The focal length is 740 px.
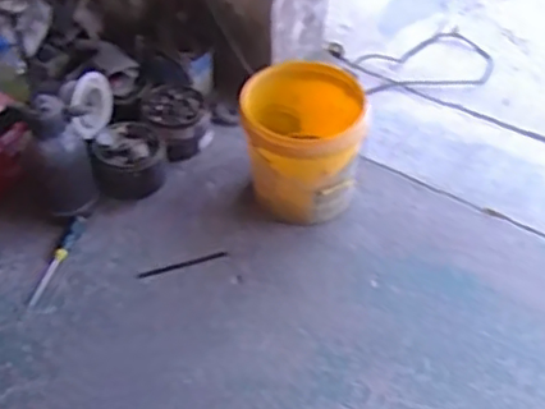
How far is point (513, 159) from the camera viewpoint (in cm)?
182.5

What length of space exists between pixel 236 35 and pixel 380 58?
0.54m

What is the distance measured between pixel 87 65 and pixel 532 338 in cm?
115.0

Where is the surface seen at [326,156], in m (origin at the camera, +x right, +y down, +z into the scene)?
(0.109, -0.095, 1.479)

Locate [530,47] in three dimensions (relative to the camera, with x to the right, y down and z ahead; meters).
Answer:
(0.804, -0.489, 2.268)

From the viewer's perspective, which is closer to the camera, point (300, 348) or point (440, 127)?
point (300, 348)

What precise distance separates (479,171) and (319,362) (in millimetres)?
679

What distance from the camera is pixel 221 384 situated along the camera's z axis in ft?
4.44

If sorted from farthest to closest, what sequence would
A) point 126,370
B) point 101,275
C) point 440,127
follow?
point 440,127, point 101,275, point 126,370

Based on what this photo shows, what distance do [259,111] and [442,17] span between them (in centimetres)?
105.9

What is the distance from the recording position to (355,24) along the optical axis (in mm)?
2317

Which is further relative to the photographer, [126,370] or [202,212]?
[202,212]

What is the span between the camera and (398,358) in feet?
4.58

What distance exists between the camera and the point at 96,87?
1666mm

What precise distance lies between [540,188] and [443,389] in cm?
63.0

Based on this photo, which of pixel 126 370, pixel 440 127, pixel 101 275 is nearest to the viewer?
pixel 126 370

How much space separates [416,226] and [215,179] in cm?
45.5

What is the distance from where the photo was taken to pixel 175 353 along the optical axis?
140.4 cm

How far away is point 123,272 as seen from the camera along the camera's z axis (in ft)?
4.99

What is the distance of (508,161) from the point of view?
181.4 centimetres

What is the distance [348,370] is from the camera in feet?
4.50

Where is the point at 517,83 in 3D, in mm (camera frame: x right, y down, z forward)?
(709, -349, 2107)

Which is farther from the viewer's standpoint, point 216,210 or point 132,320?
point 216,210
